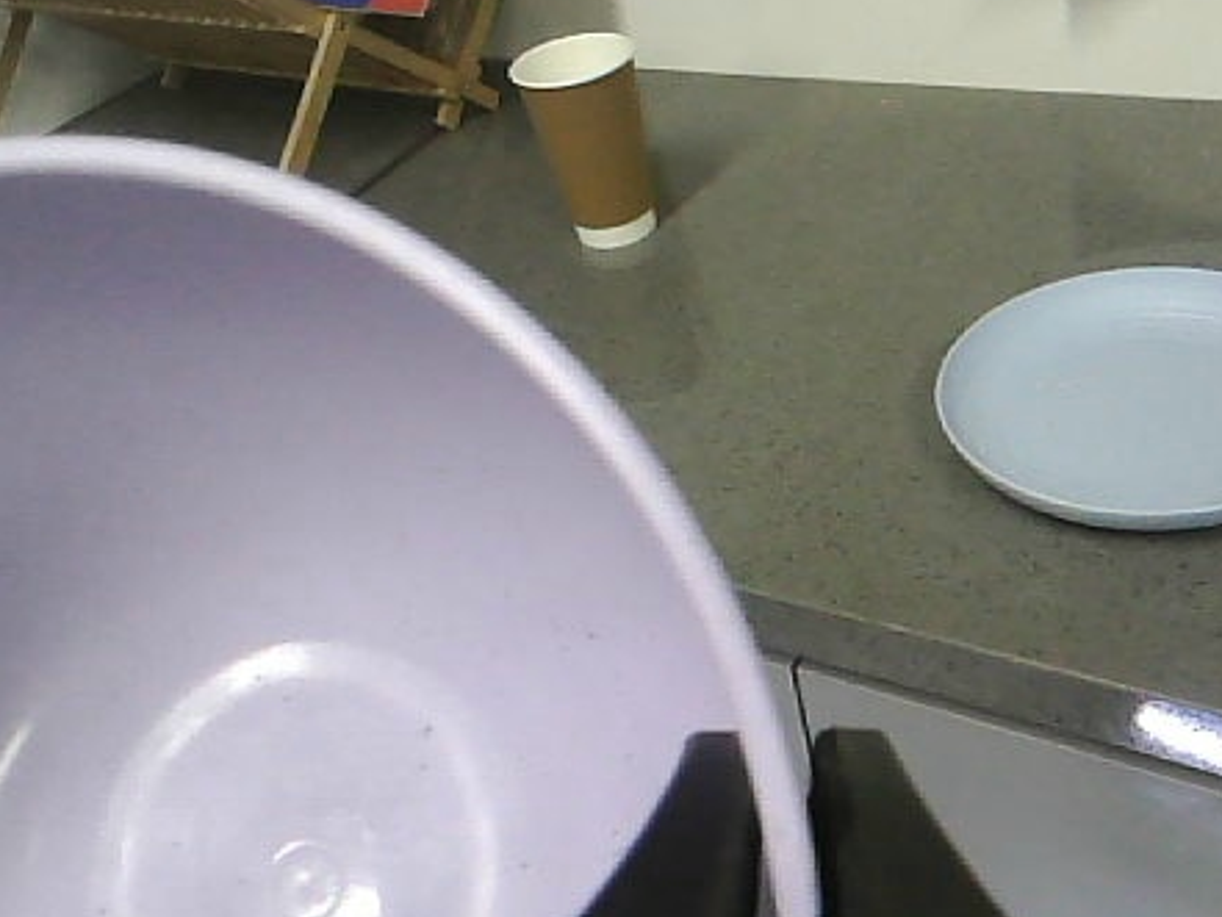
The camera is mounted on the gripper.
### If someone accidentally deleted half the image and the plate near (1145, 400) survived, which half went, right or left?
left

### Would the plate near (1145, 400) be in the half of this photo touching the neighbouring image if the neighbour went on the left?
no

